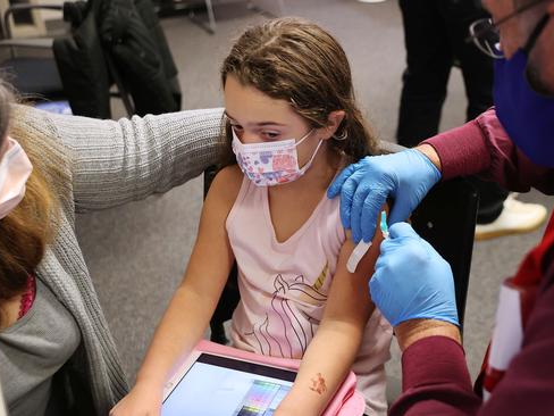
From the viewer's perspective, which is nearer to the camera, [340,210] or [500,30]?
[500,30]

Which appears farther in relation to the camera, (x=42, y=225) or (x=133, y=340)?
(x=133, y=340)

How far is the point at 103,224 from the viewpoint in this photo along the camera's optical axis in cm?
293

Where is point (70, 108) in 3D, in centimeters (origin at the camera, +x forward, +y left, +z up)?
(257, 76, 37)

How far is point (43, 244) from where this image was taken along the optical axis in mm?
1179

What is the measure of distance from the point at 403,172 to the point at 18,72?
218 centimetres

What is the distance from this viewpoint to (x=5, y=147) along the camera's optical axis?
3.41 feet

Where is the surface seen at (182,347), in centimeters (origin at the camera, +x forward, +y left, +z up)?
(131, 18, -26)

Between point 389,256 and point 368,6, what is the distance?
170 inches

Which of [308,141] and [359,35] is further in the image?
[359,35]

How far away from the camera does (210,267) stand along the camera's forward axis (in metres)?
1.36

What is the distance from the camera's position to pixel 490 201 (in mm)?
2512

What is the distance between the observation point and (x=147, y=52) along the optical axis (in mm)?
2606

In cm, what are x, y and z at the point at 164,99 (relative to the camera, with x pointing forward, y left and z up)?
(269, 44, 42)

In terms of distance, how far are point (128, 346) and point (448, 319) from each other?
1517 mm

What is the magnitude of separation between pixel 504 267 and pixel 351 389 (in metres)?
1.40

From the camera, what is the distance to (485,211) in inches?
100

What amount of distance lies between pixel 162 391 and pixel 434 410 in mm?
598

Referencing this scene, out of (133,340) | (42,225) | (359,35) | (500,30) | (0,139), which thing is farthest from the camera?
(359,35)

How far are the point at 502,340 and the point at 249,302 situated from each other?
728 mm

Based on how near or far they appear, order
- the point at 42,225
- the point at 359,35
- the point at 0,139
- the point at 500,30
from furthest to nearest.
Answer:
the point at 359,35, the point at 42,225, the point at 0,139, the point at 500,30

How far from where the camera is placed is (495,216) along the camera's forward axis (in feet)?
8.45

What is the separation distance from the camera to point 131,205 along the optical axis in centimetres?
304
